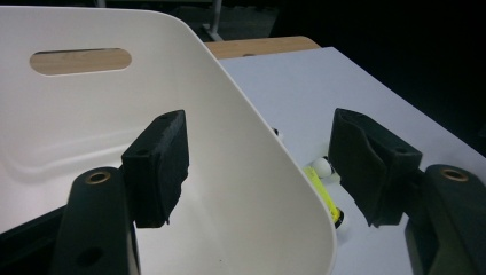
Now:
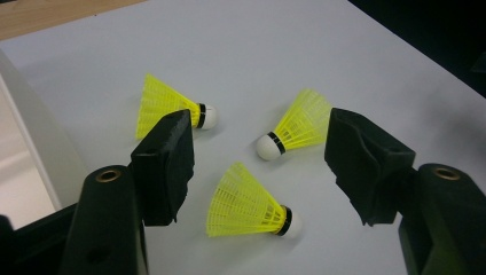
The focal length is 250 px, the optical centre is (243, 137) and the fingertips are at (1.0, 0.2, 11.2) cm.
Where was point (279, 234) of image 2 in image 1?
[333, 228]
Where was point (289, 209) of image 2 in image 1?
[341, 210]
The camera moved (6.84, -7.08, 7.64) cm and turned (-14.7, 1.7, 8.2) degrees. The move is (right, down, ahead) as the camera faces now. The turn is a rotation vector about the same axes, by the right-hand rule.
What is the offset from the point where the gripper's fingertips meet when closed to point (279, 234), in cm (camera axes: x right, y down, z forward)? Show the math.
Match in image 1: (333, 228)
Lens distortion: small
With the camera's turn undone = (333, 228) rotated by (14.7, -1.7, -8.2) degrees = (327, 148)
Disparity in y = 148 - 234 = -86 px
Pixels from centre = 148 - 137 = 11 px
Depth = (focal length · move down - pixels from centre · move ahead) / disparity = (250 · (-7.08) - 11 · 7.64) / (-86) = (-1770 - 84.04) / (-86) = -1854.04 / (-86) = 21.6 cm
Right of the camera = (x - centre x) · depth / focal length = (279 - 243) · 21.6 / 250 = 3.1 cm
Down from the camera = (y - centre y) · depth / focal length = (234 - 137) · 21.6 / 250 = 8.4 cm
Offset = (right, down, depth) - fingertips = (3.1, 8.4, 21.6) - (1.0, 0.2, 11.2) = (2.1, 8.2, 10.4) cm
Between the fingers? no
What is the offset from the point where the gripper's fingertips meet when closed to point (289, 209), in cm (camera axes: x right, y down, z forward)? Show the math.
Match in image 1: (341, 210)
Lens distortion: small
With the camera's turn undone = (341, 210) rotated by (14.7, -1.7, -8.2) degrees = (334, 130)
Disparity in y = 130 - 209 = -79 px
Pixels from centre = 130 - 137 = -7 px
Depth = (focal length · move down - pixels from centre · move ahead) / disparity = (250 · (-7.08) - (-7) · 7.64) / (-79) = (-1770 - (-53.48)) / (-79) = -1716.52 / (-79) = 21.7 cm
Right of the camera = (x - centre x) · depth / focal length = (289 - 243) · 21.7 / 250 = 4.0 cm
Down from the camera = (y - centre y) · depth / focal length = (209 - 137) · 21.7 / 250 = 6.2 cm
Offset = (right, down, depth) - fingertips = (4.0, 6.2, 21.7) - (1.0, 0.2, 11.2) = (3.0, 6.0, 10.5) cm
Between the fingers? no
